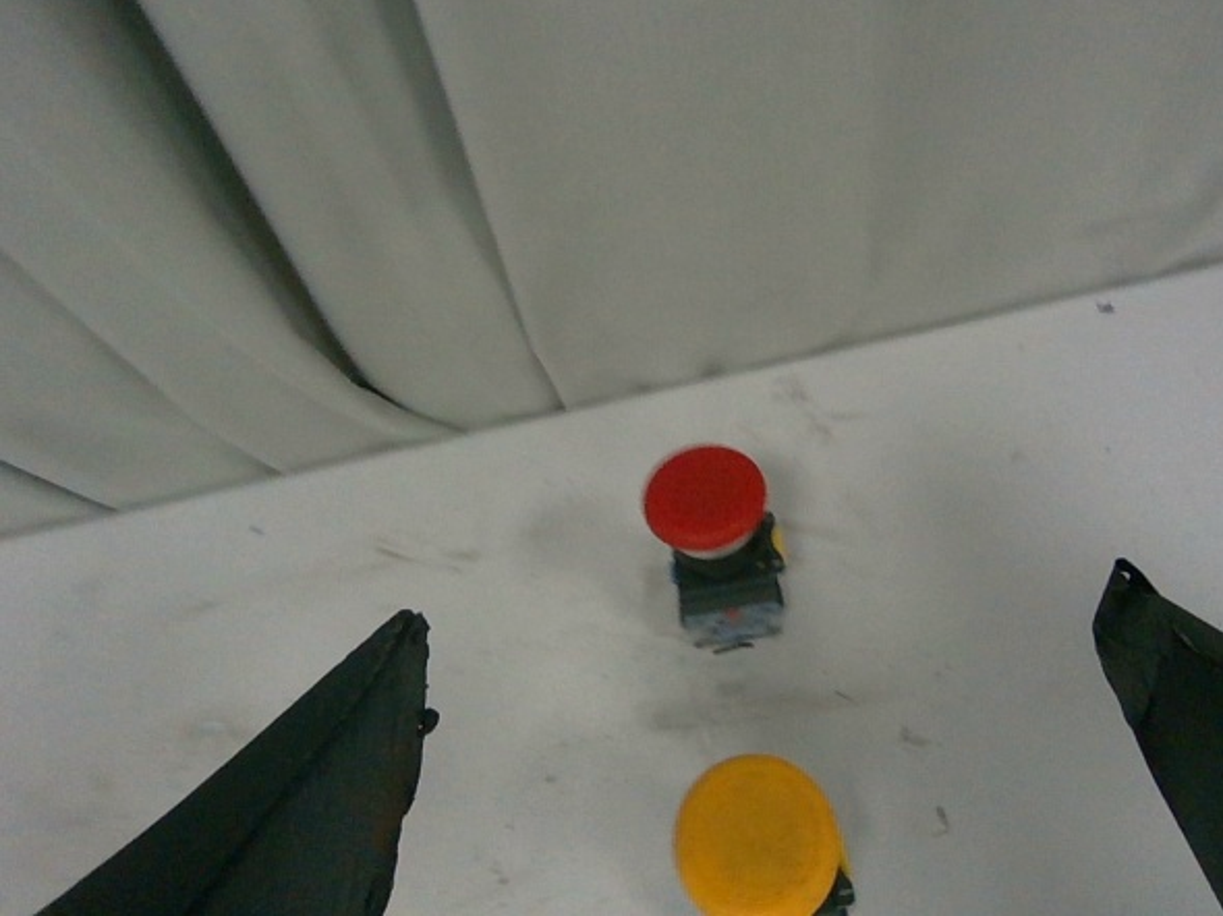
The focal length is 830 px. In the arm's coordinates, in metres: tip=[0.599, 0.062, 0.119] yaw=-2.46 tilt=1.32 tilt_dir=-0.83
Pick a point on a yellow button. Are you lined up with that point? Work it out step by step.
Yellow button: at (759, 829)
Where the gripper would land if lowered vertically: (803, 889)
Gap right in the image ≈ -0.008 m
Gap up in the image ≈ 0.012 m
Image right, in the arm's axes = (cos(yaw), sin(yaw)) = (cos(-2.46), sin(-2.46)) = (-0.777, -0.630)
Image up, in the arm's axes = (-sin(yaw), cos(yaw)) = (0.630, -0.777)
Move = gap right * image right + gap up * image up = -0.008 * (-0.777, -0.630) + 0.012 * (0.630, -0.777) = (0.014, -0.004) m
Target = tip + move = (0.599, 0.062) + (0.014, -0.004) = (0.613, 0.058) m
Distance to move = sqrt(0.014^2 + (-0.004)^2) = 0.015 m
Lined up (within 0.02 m)? 0.015 < 0.02, so yes
